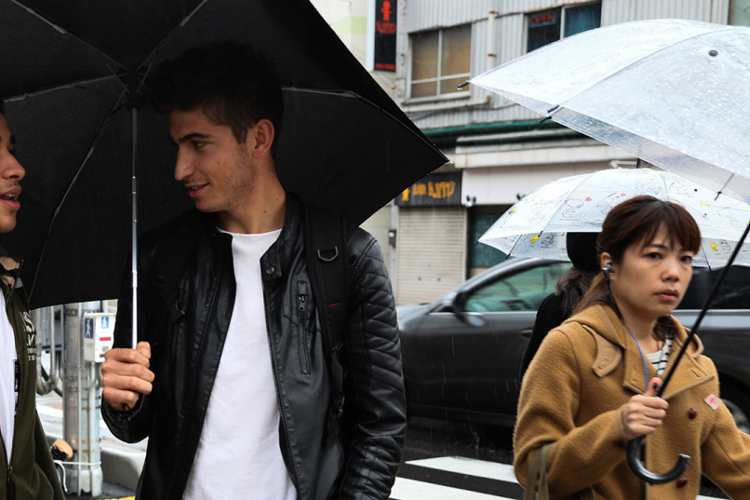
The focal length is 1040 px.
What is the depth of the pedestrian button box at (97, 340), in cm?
703.1
